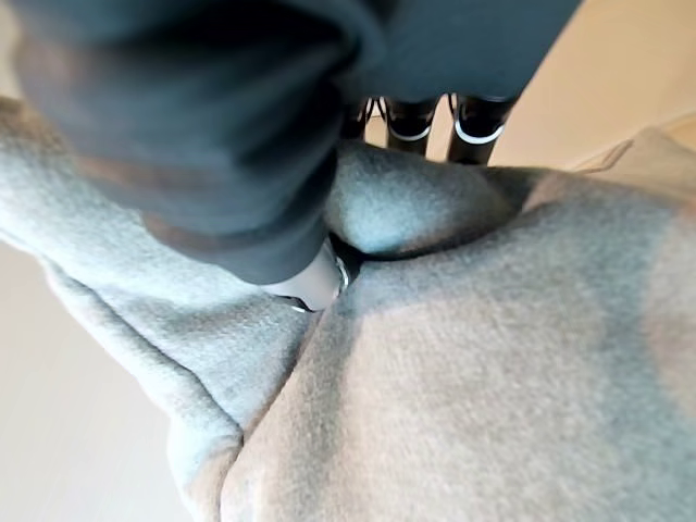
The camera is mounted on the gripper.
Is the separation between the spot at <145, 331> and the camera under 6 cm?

No.

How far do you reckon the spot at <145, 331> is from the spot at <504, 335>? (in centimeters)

10.1 cm.

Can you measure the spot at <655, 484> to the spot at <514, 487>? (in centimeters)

3.0 cm.

